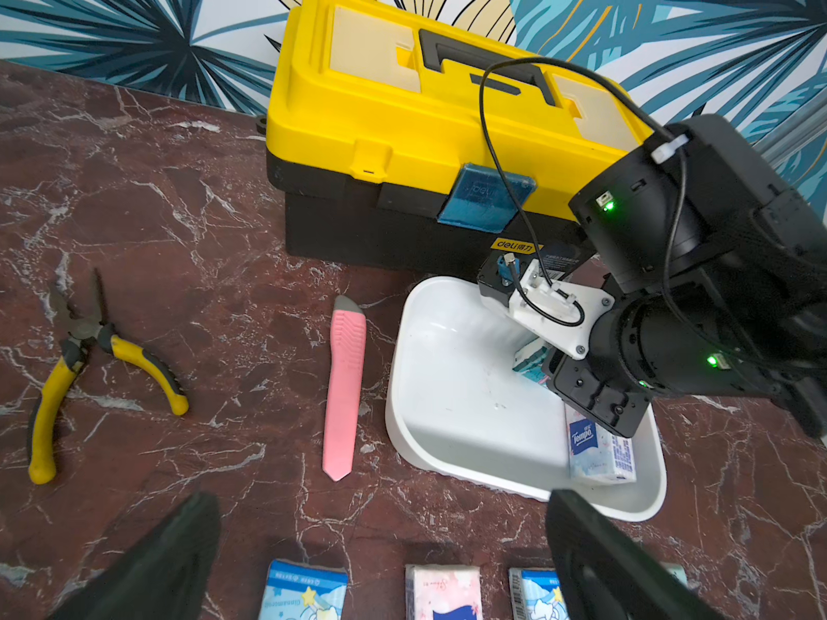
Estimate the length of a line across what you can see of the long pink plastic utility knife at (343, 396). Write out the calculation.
Actual size ≈ 15.3 cm
Edge pixels: (338, 479), (350, 300)
Size in the image = √((350 − 338)² + (479 − 300)²) = 179 px
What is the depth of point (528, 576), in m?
0.265
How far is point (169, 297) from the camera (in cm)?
31.9
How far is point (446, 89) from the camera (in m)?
0.269
